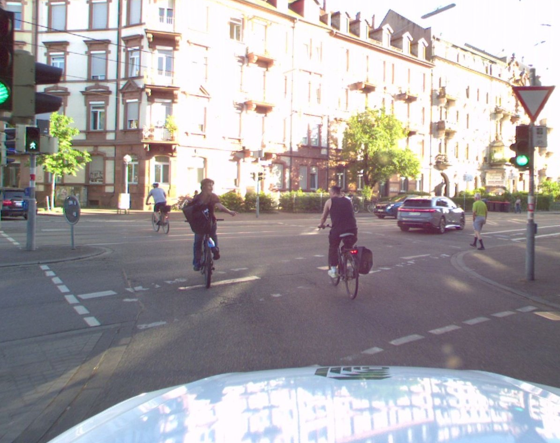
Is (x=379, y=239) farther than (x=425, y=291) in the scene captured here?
Yes

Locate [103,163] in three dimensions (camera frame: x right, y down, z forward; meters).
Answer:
(-12.11, -4.14, 34.18)

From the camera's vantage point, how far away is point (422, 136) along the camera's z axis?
47.2m

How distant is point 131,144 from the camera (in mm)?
32792

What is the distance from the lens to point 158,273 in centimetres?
910

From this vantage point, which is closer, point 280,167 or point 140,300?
point 140,300

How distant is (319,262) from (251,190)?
2286 cm

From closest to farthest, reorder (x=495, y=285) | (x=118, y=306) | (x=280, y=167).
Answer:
(x=118, y=306) → (x=495, y=285) → (x=280, y=167)

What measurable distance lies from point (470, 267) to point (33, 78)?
30.0 feet

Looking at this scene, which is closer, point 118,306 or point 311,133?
point 118,306

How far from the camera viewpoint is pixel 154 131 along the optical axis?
106ft

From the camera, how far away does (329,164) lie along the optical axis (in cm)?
4006

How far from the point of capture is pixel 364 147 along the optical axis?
36.9 meters

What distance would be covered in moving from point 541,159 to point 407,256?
63.1 metres

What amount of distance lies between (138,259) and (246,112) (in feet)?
87.1

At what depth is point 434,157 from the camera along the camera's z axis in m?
48.2

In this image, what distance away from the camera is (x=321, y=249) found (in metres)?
12.6

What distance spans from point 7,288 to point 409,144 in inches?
1703

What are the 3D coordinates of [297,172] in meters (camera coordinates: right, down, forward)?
(1.72, -4.13, 38.10)

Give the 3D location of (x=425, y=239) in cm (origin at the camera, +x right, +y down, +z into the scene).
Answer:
(535, 63, 1599)

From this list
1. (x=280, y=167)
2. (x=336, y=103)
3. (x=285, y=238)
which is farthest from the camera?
(x=336, y=103)

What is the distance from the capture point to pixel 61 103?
4.38 m

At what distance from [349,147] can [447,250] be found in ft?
88.5
